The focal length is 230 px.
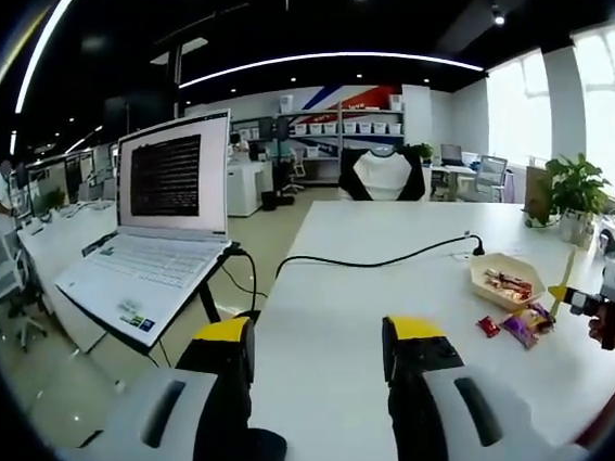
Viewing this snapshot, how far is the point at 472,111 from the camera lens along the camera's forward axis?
10.502 ft

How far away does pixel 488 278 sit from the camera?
1.290 ft

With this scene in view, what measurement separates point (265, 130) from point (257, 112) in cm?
191.8

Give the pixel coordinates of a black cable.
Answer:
(380,265)

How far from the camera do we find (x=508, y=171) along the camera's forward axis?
92.53 inches

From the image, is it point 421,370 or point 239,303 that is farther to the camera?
point 239,303

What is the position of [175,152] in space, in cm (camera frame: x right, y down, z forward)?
(-26.4, -15.0, 37.8)

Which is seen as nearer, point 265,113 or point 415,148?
point 415,148

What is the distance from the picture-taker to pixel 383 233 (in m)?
0.703

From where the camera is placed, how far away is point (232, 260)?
2.143m

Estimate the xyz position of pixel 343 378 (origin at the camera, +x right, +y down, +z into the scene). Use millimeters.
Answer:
(45, 198, 257)

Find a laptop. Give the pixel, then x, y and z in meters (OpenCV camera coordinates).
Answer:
[162,221], at (-0.301, -0.014, 0.403)

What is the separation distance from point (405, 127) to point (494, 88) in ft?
7.151

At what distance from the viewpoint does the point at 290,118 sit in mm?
4790

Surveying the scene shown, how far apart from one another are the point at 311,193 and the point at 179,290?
438.3cm

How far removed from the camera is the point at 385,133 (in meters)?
4.323

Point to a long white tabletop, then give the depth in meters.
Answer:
(345, 286), 0.457 meters

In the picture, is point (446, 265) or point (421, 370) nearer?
point (421, 370)

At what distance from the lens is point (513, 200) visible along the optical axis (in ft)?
7.351

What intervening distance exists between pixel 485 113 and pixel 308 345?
4656 mm
